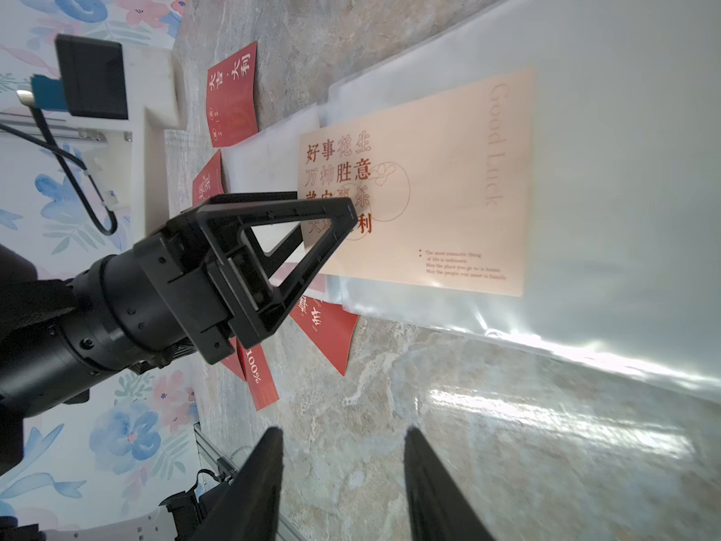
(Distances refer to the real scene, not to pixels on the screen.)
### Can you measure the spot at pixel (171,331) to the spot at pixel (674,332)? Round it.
9 inches

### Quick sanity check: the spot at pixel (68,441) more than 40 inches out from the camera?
No

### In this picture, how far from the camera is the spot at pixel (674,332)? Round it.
5 inches

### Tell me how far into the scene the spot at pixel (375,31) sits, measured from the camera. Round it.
8 inches

